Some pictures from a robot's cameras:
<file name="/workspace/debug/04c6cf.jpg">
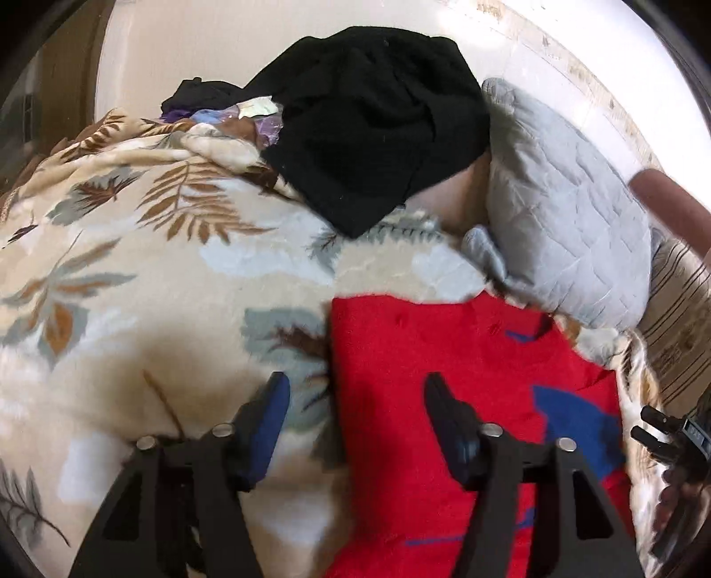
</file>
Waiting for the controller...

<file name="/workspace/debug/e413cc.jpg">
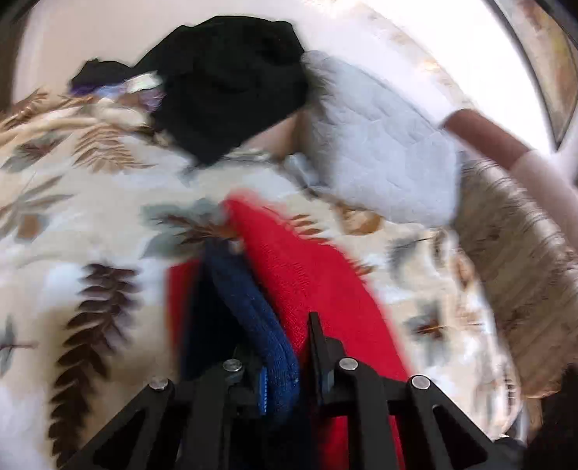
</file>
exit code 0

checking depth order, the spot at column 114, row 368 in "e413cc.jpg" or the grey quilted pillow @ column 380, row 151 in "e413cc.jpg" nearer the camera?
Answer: The spot at column 114, row 368 in "e413cc.jpg".
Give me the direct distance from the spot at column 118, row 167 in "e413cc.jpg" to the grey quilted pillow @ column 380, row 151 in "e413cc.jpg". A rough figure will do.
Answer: 50 cm.
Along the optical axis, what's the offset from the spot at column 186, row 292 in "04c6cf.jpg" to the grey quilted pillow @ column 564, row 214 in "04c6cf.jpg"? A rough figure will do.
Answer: 11 cm.
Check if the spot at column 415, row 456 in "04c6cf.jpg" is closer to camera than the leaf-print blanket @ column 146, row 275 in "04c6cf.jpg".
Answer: Yes.
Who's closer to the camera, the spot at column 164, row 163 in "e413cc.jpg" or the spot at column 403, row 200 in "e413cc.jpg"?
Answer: The spot at column 164, row 163 in "e413cc.jpg".
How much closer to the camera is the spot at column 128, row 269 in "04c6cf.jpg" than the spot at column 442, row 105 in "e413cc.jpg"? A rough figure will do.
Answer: 63 cm.
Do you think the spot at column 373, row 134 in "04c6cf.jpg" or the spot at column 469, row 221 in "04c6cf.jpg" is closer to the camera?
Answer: The spot at column 373, row 134 in "04c6cf.jpg".
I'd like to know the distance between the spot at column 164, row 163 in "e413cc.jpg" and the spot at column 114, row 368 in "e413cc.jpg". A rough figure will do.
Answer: 31 cm.
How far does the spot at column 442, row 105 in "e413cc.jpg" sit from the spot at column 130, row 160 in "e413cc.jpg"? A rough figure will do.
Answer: 114 cm.
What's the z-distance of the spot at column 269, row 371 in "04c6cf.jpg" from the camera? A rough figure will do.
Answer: 16 cm.
